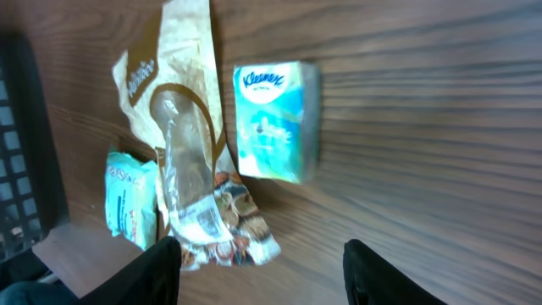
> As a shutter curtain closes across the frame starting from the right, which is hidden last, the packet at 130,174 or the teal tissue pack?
the packet
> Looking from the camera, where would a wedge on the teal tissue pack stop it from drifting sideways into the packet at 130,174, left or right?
left
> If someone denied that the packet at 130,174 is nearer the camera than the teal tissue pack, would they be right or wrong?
right
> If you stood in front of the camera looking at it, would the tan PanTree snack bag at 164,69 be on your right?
yes
